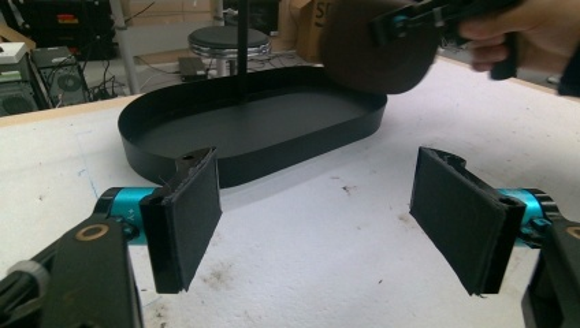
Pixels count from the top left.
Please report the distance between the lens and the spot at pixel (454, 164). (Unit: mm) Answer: 88 millimeters
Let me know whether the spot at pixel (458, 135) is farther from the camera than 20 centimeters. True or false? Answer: True
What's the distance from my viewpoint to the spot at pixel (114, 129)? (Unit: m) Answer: 0.303 meters
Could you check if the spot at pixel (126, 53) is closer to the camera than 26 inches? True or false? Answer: False
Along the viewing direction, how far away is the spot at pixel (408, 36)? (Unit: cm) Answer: 27.4 centimeters
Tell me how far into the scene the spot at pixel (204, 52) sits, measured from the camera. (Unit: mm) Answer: 1065 millimeters
